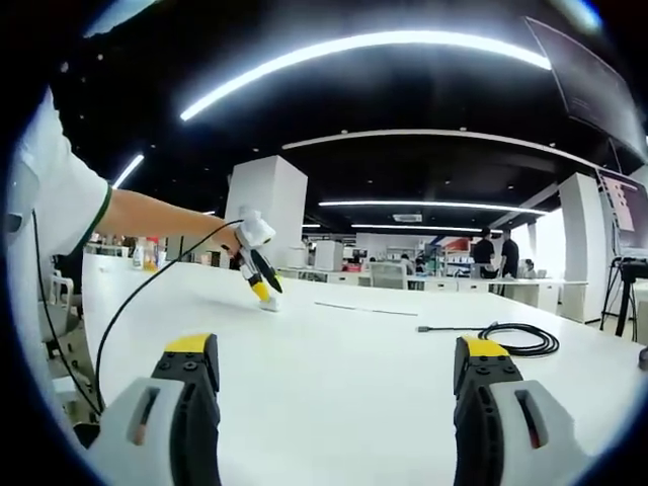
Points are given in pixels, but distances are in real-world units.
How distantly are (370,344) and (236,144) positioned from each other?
3.881 meters

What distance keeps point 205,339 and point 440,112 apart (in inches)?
122.51

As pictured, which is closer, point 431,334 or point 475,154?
point 431,334

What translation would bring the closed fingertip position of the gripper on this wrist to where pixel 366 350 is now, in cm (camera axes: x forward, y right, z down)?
(15.4, 3.3, 9.5)

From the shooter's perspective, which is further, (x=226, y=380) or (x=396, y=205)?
(x=396, y=205)

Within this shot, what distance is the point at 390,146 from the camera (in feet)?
10.232

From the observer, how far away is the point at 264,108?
2.387m

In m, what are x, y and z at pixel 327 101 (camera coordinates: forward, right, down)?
(2.290, -0.105, -1.874)

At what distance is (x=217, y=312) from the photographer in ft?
1.289

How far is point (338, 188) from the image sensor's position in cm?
489.8

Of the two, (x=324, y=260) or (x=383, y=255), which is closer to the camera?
(x=324, y=260)

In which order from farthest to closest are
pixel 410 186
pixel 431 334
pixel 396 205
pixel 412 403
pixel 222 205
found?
pixel 396 205 → pixel 410 186 → pixel 222 205 → pixel 431 334 → pixel 412 403

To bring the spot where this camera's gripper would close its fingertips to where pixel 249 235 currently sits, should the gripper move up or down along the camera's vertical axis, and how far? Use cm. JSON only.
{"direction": "up", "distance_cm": 8.2}

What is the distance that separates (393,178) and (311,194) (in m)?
2.159

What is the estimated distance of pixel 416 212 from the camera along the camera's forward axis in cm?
520.5

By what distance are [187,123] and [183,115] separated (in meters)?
0.598

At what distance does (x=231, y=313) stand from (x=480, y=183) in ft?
15.848

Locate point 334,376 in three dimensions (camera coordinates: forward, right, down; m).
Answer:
(0.205, -0.001, 0.142)

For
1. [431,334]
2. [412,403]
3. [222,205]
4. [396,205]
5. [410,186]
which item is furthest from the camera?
[396,205]

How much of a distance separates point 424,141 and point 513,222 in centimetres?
453.1

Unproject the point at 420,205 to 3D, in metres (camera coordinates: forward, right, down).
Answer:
(5.025, 2.143, -1.065)

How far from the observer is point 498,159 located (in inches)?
105.84

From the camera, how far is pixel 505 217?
475.1 centimetres

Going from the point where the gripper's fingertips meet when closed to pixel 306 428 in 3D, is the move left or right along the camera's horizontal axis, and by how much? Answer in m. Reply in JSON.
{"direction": "left", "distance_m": 0.033}

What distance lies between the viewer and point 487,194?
398.8 cm

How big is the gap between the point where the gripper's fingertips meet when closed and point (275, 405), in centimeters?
10.0

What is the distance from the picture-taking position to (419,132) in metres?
2.478
